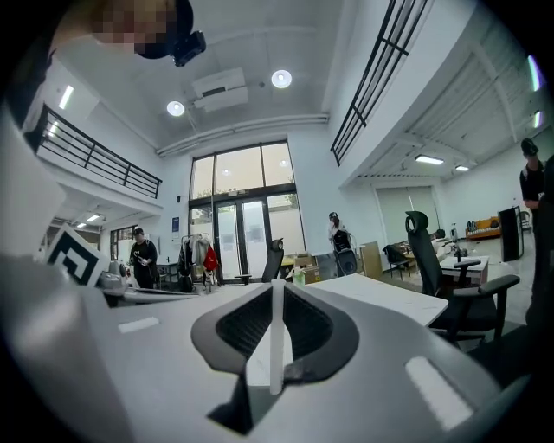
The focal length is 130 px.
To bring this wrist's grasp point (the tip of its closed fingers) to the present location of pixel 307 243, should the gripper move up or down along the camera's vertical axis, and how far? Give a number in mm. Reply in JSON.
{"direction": "down", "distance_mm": 536}

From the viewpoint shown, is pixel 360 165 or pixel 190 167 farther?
pixel 190 167

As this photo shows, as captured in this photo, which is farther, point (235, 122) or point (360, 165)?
point (235, 122)

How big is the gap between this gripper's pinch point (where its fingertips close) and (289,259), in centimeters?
340.8

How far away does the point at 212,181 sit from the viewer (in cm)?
385.1

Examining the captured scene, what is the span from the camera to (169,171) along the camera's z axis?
3.773 meters

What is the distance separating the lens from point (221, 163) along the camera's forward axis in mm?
4010

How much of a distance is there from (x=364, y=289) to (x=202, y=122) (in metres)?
5.859

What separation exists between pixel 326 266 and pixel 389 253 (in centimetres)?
167.8

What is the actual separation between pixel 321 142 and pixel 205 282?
17.064 ft

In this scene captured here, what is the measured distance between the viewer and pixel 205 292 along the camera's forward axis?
2.762 meters

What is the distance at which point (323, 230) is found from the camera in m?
3.210

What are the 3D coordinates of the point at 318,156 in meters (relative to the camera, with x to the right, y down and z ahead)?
(1.183, -1.897, 3.559)

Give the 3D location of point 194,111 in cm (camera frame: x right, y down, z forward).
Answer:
(-278.0, -358.5, 309.4)

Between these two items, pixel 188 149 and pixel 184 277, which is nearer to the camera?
pixel 184 277

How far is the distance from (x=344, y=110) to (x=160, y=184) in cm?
616.2

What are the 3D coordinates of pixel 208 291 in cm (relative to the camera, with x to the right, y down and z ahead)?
(-176.5, 177.3, 279.4)

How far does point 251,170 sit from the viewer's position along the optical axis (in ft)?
12.780

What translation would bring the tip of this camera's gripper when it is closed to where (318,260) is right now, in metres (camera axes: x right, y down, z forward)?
(0.874, 0.832, 2.660)

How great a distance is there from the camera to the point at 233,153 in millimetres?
4068

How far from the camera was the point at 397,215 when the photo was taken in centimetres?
308.3

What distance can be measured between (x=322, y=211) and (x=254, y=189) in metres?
1.988

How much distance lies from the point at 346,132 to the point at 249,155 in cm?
295.3

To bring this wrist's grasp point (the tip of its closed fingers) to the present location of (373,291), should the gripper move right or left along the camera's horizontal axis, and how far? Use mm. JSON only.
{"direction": "right", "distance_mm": 465}

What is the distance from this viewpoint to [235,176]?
3884 mm
